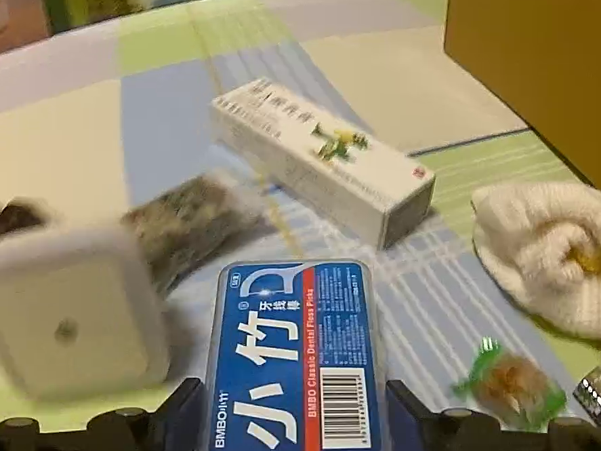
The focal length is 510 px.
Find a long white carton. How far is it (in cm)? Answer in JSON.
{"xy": [322, 162], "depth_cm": 23.0}
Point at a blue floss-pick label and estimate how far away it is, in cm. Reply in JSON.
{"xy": [295, 351], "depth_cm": 14.5}
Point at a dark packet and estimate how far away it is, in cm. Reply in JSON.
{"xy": [192, 223], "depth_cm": 21.3}
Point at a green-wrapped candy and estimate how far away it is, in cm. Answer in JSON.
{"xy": [508, 382], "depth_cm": 16.1}
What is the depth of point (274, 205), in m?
0.251
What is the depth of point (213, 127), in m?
0.299
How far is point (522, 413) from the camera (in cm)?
15.6
